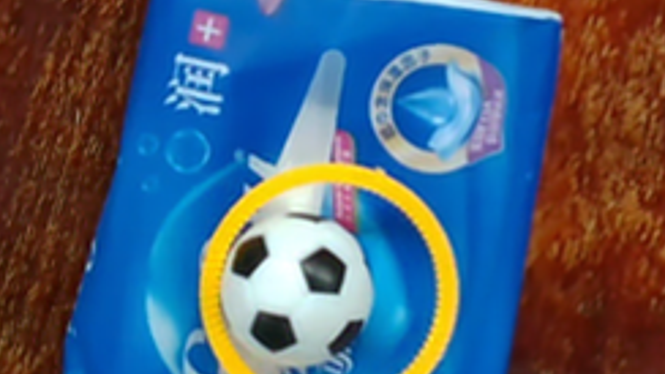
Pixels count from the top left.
Query: If you index the photo as a matrix with rows counted from the top, does the blue pack sit in a later row than the ball?
Result: no
Query: Suppose the wrist-camera picture is spun 180 degrees. Of the blue pack or the ball, which ends up closer to the image's top?
Result: the ball
